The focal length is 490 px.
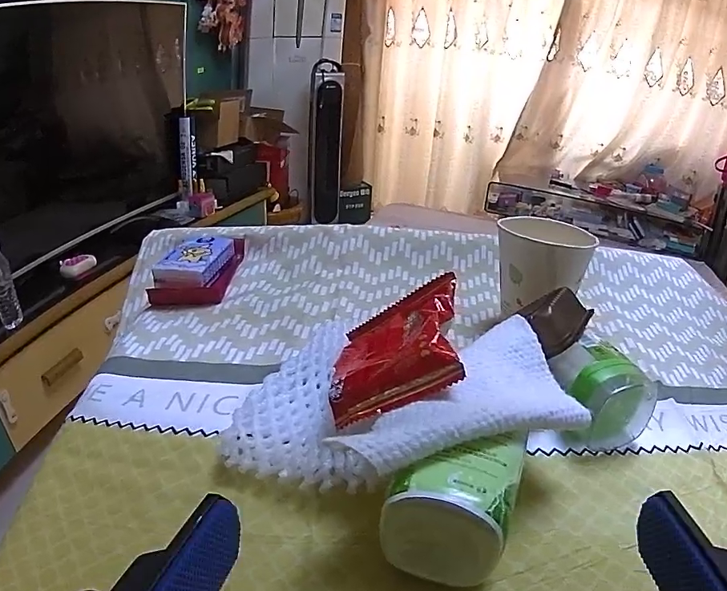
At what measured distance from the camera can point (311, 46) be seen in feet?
7.816

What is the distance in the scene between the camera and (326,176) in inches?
98.42

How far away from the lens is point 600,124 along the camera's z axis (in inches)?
99.55

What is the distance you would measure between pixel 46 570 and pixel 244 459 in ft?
0.404

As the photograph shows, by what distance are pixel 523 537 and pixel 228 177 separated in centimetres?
199.2

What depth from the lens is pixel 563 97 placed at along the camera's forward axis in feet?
8.322

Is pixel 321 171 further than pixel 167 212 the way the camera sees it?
Yes

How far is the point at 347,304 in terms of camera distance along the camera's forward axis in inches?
16.23

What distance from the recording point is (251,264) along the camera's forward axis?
1.595 feet

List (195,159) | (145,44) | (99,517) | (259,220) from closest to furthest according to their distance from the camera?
(99,517) → (145,44) → (195,159) → (259,220)

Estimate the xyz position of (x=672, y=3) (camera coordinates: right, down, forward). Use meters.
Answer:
(1.628, -1.753, 2.032)

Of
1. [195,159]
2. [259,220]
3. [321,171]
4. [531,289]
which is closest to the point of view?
[531,289]

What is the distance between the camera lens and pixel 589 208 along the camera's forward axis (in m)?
2.434

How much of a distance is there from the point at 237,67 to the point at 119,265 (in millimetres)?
1503

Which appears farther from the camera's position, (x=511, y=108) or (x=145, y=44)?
(x=511, y=108)

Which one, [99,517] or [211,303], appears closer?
[99,517]

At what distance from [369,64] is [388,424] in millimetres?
2944

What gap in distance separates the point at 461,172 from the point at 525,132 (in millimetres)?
455

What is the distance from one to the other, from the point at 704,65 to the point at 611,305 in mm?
2730

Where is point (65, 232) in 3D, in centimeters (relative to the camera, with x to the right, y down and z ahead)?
(-102.2, -24.8, 145.7)

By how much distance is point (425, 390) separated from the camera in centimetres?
21.3

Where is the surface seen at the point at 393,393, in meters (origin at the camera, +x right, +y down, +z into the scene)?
(0.014, 0.044, 0.219)

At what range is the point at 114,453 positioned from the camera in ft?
0.826
